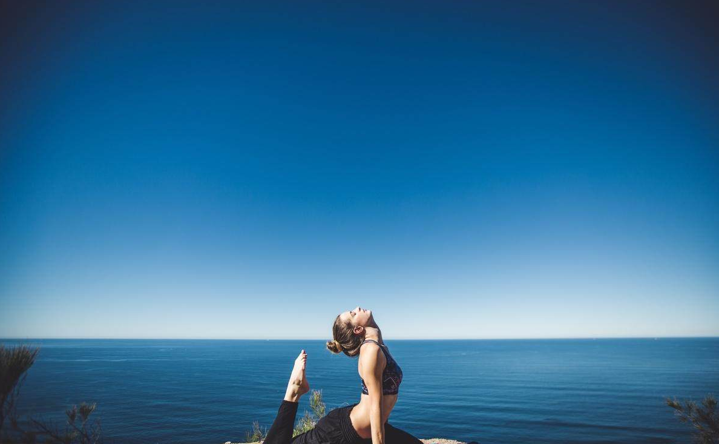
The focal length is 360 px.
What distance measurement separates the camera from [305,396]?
44.6 metres

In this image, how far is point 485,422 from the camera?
31.0m

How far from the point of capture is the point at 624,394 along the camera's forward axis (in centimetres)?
4403

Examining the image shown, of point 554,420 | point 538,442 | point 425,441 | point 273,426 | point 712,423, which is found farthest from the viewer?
point 554,420

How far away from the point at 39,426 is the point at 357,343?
16.3 ft

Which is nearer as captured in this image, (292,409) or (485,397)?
(292,409)

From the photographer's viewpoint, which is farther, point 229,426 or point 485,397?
point 485,397

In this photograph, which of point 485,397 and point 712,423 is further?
point 485,397

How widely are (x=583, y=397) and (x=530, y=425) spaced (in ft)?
59.4

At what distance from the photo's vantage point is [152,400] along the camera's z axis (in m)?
41.2

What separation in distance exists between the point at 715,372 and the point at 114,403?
93.5 metres

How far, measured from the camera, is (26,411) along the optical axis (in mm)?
29328

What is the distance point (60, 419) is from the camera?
28.8m

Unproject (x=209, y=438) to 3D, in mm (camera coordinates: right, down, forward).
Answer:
(-10932, 15769, 26078)

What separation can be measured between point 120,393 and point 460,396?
4268 centimetres

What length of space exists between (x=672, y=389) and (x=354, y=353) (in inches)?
2453

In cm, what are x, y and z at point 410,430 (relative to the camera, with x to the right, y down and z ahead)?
(392, 1602, 2741)

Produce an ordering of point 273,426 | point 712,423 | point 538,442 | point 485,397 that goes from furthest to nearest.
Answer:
point 485,397 → point 538,442 → point 712,423 → point 273,426

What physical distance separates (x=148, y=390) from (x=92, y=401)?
9.60 m

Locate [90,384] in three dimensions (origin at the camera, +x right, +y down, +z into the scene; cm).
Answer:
(-3948, 2380, 5244)

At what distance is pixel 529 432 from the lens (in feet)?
91.6

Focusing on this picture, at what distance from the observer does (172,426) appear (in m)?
29.4

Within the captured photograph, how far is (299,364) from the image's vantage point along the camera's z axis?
12.2 feet
